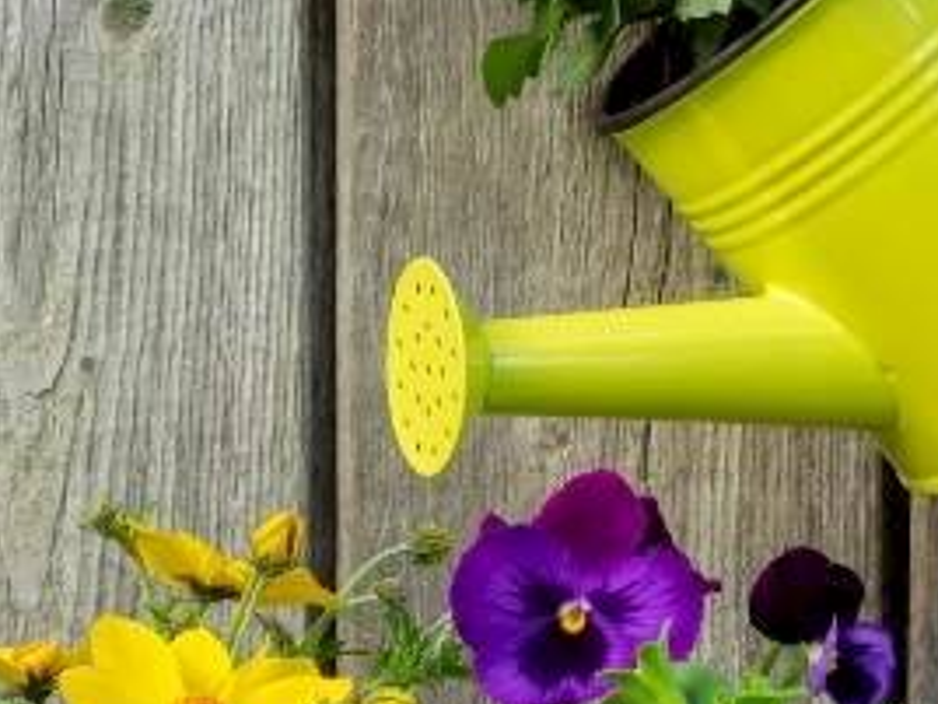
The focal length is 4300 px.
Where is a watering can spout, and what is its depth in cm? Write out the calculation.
Position in the image: (617, 366)
Opposite edges: (386, 362), (887, 376)
Size in the image = √((887 - 386)² + (376 - 362)²) = 501 px
True size ≈ 13.9 cm
Depth = focal length × true size / size in the image = 4300 × 13.9 / 501 = 119.3 cm
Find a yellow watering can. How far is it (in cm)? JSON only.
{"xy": [904, 187], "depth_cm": 119.5}
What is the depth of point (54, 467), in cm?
133.0
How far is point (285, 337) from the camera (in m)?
1.326
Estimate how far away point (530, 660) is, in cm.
114.4
